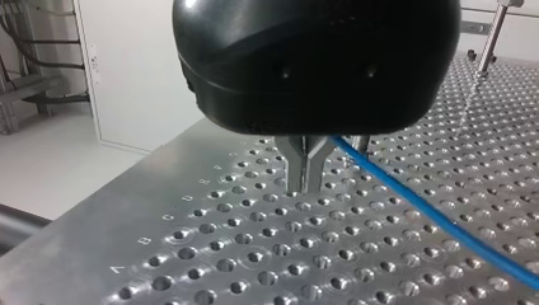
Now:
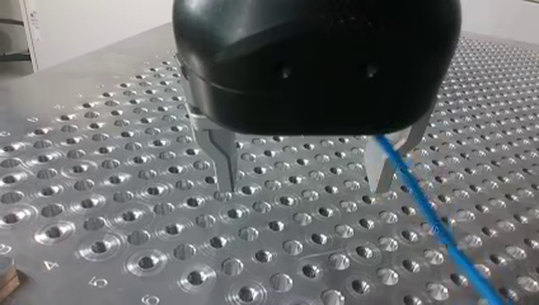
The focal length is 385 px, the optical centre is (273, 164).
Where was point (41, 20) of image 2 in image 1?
[100, 65]
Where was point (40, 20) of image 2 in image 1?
[99, 65]
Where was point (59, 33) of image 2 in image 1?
[118, 76]
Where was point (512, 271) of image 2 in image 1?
out of view
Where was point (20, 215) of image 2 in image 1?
out of view
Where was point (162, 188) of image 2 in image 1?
[343, 279]
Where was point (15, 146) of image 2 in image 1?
[183, 231]
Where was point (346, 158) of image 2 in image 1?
[511, 230]
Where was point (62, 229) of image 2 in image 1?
out of view
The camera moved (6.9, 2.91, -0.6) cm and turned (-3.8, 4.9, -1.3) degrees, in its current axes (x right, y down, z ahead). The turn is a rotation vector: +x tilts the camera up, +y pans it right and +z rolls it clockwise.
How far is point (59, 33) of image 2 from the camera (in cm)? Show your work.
In image 1: (118, 76)
Lens distortion: small
With the camera's turn undone = (118, 76) rotated by (3.8, -4.9, 1.3) degrees = (77, 40)
Parallax in x = 77 - 59 = 18 px
Pixels from centre = 77 - 273 = -196 px
Depth = (focal length * move right - pixels from centre * move ahead) / parallax = (385 * 6.9 - (-196) * (-0.6)) / 18 = (2656.5 - 117.6) / 18 = 2538.9 / 18 = 141.1 cm
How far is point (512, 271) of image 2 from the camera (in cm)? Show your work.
In image 1: out of view, so can't triangulate
Depth by eye ~ 17.2 cm
